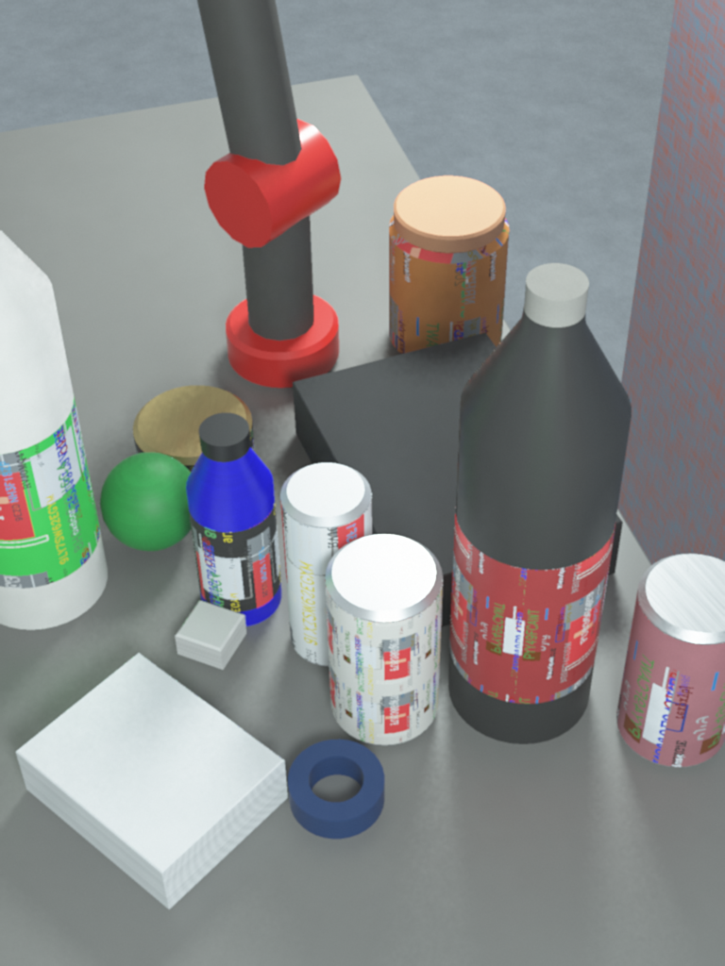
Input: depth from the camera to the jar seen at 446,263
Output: approx. 42.4 inches
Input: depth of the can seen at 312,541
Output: approx. 33.8 inches
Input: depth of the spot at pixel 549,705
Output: approx. 34.4 inches
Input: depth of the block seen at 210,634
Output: approx. 36.8 inches
